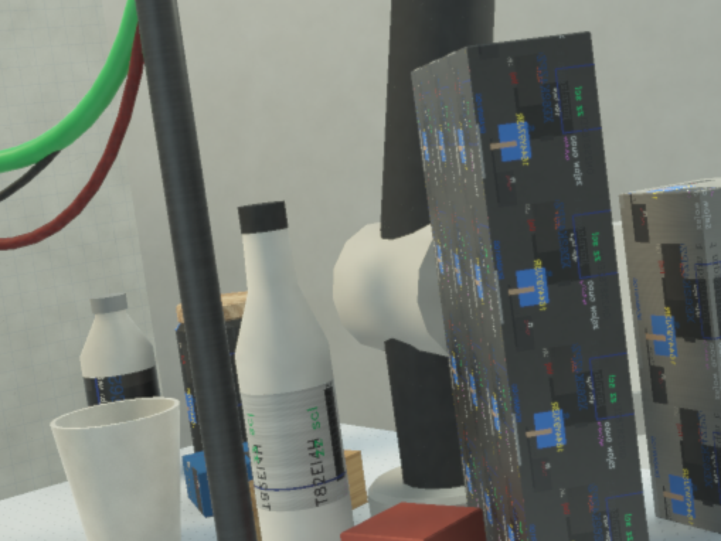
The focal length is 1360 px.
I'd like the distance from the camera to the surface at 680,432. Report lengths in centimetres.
82.4 cm

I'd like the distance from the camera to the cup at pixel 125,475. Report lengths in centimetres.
91.8 cm

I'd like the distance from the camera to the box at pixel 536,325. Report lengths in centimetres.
60.7 cm

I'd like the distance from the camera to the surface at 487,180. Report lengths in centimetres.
59.9 cm

